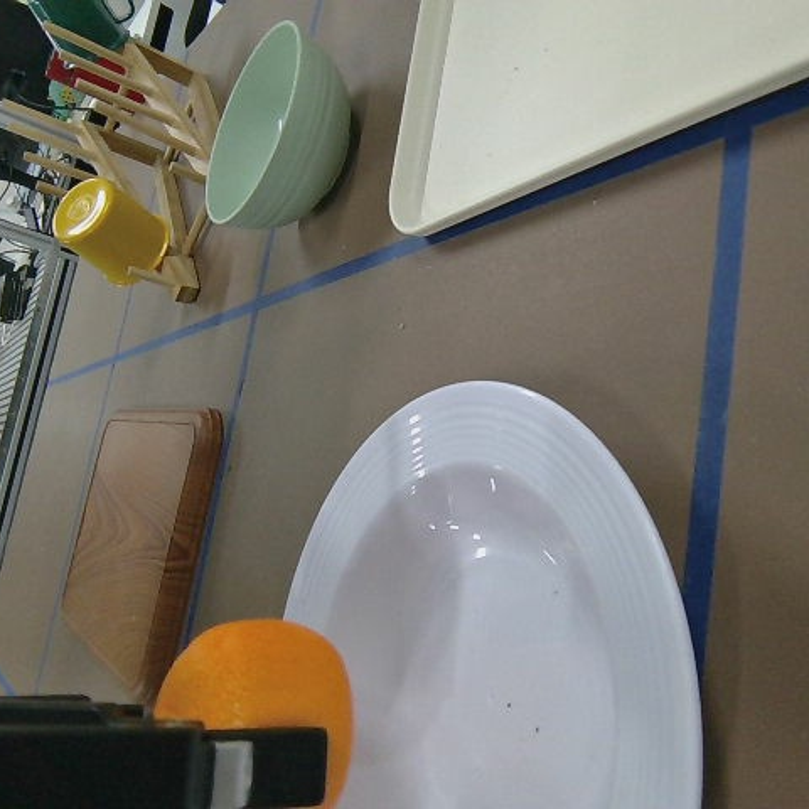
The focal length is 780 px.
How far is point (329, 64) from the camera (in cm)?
47.4
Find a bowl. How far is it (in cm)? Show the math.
Position in the image: (287, 181)
Opposite edges: (260, 227), (307, 39)
Apparent size = sqrt((307 - 260)^2 + (227 - 39)^2) = 194 px
Real size ≈ 11.5 cm
Distance from the camera = focal length * real size / apparent size = 780 * 11.5 / 194 = 46.2 cm
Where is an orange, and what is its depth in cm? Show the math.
Position in the image: (265, 673)
Opposite edges: (186, 649), (352, 736)
Apparent size = sqrt((352 - 186)^2 + (736 - 649)^2) = 187 px
Real size ≈ 6.3 cm
Distance from the camera = focal length * real size / apparent size = 780 * 6.3 / 187 = 26.3 cm
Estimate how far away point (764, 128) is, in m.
0.25
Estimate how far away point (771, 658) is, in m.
0.21
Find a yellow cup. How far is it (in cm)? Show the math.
Position in the image: (100, 223)
Opposite edges: (87, 261), (134, 201)
Apparent size = sqrt((134 - 87)^2 + (261 - 201)^2) = 76 px
Real size ≈ 6.6 cm
Distance from the camera = focal length * real size / apparent size = 780 * 6.6 / 76 = 67.7 cm
